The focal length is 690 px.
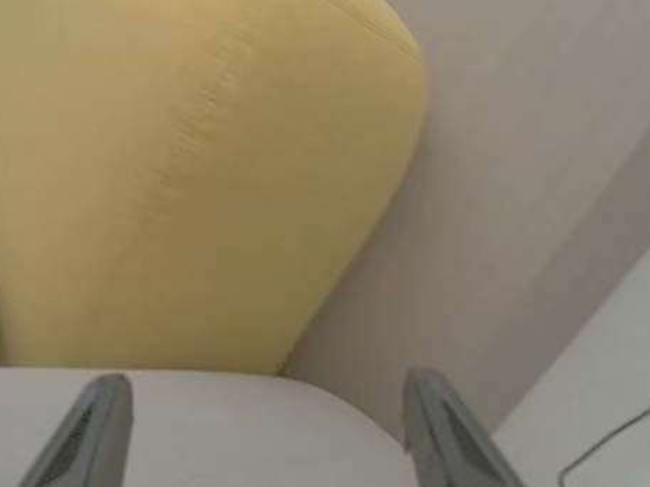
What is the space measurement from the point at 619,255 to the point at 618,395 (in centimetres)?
18.0

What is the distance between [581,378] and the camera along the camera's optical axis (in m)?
0.860

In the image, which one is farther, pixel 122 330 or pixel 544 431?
pixel 544 431

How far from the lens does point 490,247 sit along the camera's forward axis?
68.3 cm

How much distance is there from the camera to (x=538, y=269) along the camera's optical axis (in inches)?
25.86

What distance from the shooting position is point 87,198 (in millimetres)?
553

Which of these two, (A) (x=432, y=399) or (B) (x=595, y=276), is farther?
(B) (x=595, y=276)

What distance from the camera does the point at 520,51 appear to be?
2.295 feet

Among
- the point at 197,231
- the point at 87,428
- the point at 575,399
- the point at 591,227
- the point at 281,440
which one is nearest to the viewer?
the point at 87,428

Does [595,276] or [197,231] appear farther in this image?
[595,276]

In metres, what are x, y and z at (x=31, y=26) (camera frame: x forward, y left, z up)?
(0.623, 0.262, 0.194)

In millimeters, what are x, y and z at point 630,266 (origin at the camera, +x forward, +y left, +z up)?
(832, -351, -29)

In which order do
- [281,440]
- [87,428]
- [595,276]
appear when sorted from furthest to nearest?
[595,276]
[281,440]
[87,428]

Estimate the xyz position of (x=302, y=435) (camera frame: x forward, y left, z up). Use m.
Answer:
(0.529, 0.017, -0.150)

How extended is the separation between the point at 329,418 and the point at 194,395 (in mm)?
145

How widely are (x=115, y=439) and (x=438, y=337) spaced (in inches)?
24.74

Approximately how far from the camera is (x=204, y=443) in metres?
0.438

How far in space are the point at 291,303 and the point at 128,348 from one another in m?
0.183

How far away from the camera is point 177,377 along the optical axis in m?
0.527

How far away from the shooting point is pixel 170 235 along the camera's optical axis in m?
0.560

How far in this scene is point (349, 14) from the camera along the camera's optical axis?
0.594 meters

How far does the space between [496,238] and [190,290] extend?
0.294 meters

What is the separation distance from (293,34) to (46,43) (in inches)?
8.89
